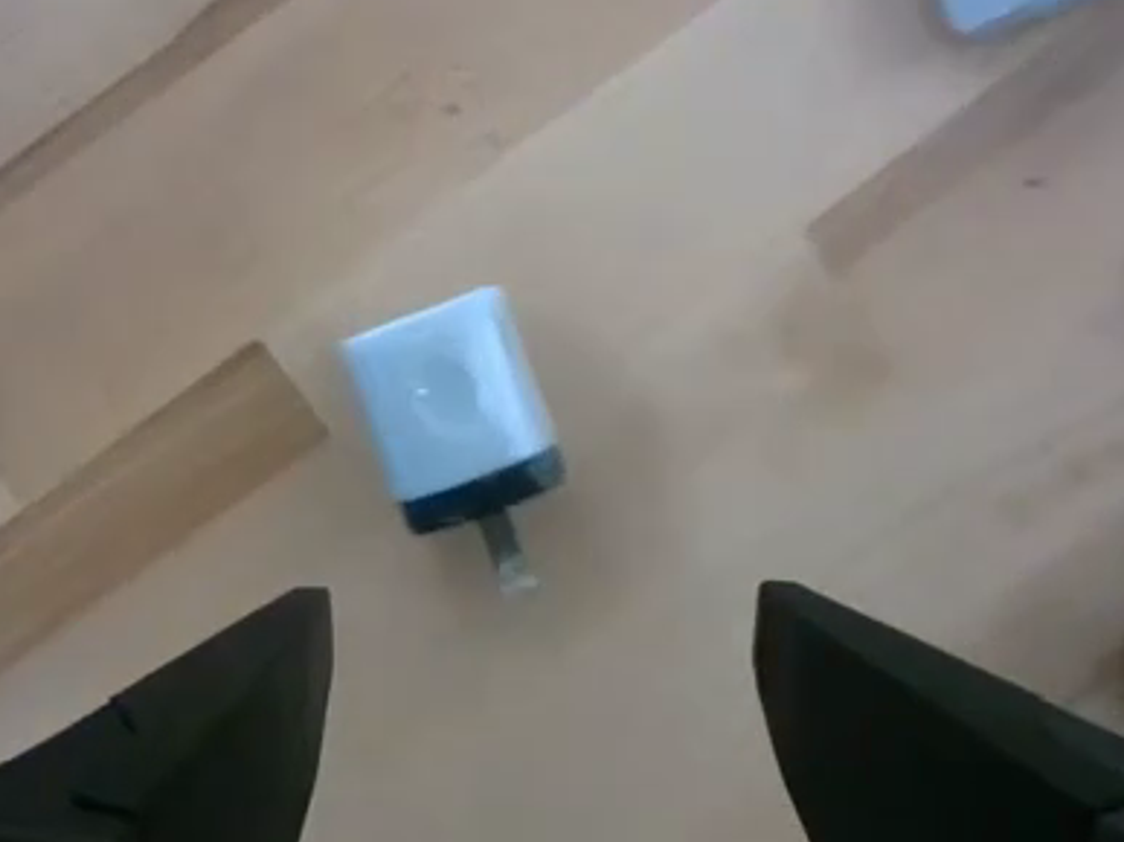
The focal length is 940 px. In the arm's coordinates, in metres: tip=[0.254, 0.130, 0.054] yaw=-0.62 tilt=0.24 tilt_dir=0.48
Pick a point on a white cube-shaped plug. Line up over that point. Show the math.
White cube-shaped plug: at (454, 416)
Where the gripper would land: (478, 508)
Offset right in the image ≈ -0.007 m
Offset up in the image ≈ 0.020 m
Image right, in the arm's axes = (cos(yaw), sin(yaw)) = (cos(-0.62), sin(-0.62)) = (0.814, -0.581)
Image up, in the arm's axes = (-sin(yaw), cos(yaw)) = (0.581, 0.814)
Move = offset right · image right + offset up · image up = -0.007 · (0.814, -0.581) + 0.020 · (0.581, 0.814) = (0.006, 0.020) m
Goal = tip + move = (0.254, 0.130) + (0.006, 0.020) = (0.260, 0.150) m
Length of the move = √(0.006² + 0.020²) = 0.021 m
Lined up before the move (within 0.02 m)? 0.021 ≥ 0.02, so no
